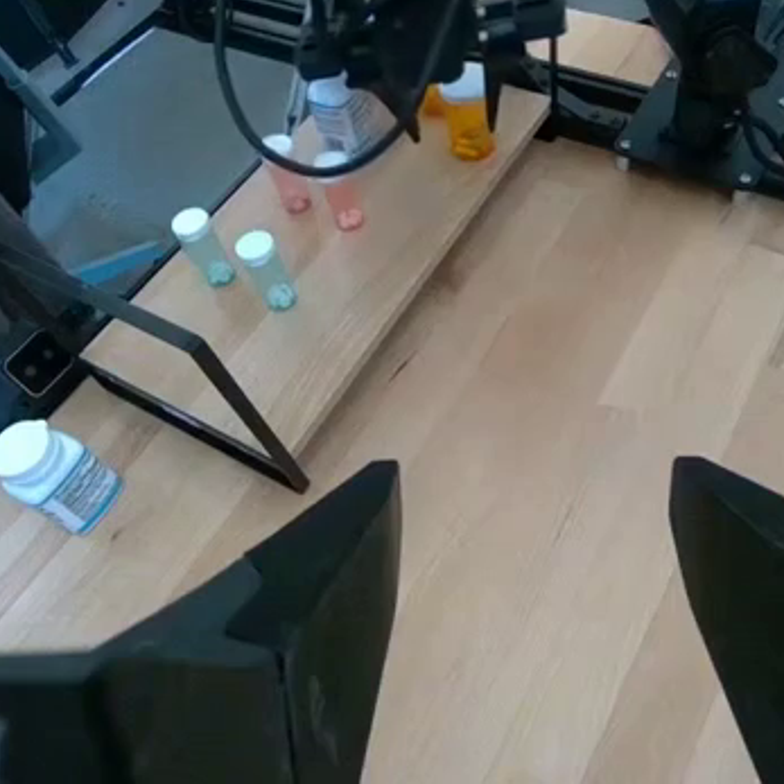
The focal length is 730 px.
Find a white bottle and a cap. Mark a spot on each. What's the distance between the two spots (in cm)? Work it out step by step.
White bottle: pixel (59, 480), depth ≈ 47.0 cm
Cap: pixel (256, 245), depth ≈ 50.0 cm
Offset in the image plane ≈ 19.8 cm
Depth offset = 50.0 - 47.0 = 3.0 cm
Total distance = √(offset in the image plane² + depth offset²) = √(19.8² + 3.0²) = 20.0 cm
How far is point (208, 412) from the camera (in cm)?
50.4
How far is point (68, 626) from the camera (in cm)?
47.6
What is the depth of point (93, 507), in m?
0.51
